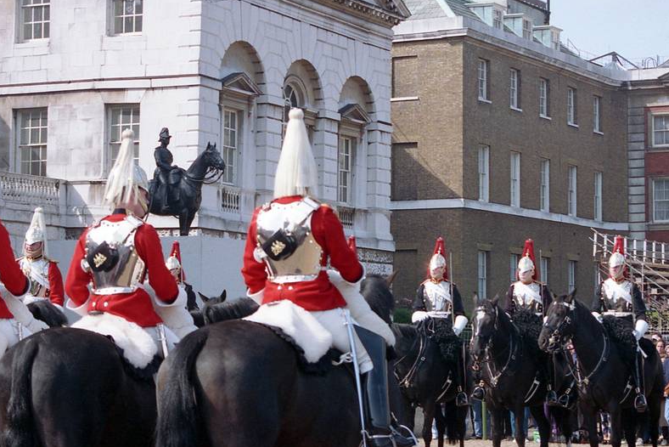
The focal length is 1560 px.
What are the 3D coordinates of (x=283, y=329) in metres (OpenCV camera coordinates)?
(-0.32, 0.67, 9.84)

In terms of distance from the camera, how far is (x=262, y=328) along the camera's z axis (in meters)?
9.67

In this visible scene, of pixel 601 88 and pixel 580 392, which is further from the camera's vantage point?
pixel 601 88

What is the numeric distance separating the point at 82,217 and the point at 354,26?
11.8m

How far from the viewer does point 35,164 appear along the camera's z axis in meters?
42.4

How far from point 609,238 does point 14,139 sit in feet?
96.6

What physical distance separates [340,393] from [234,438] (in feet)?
3.29

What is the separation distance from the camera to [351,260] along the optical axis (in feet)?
33.8

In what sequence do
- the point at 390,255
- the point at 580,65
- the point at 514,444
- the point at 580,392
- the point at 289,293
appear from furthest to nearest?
the point at 580,65 > the point at 390,255 > the point at 514,444 > the point at 580,392 > the point at 289,293

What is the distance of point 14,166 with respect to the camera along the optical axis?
42.4 m

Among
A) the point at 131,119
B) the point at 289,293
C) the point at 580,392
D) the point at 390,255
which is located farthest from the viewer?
the point at 390,255

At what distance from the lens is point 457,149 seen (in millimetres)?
55742

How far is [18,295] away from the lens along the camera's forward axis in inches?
455

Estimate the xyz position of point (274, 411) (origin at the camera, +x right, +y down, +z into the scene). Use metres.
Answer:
(-0.36, 1.13, 9.35)

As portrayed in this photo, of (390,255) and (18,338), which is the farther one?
(390,255)

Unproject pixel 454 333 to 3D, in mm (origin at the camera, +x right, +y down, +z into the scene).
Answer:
(1619, 1482, 21046)

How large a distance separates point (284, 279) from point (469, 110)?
46182 millimetres

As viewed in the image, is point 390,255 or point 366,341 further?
point 390,255

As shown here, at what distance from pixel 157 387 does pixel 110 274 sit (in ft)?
5.06

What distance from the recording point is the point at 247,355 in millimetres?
9314

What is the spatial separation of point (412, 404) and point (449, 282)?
193 centimetres

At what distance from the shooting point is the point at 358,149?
48.9 metres

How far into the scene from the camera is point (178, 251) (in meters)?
23.7
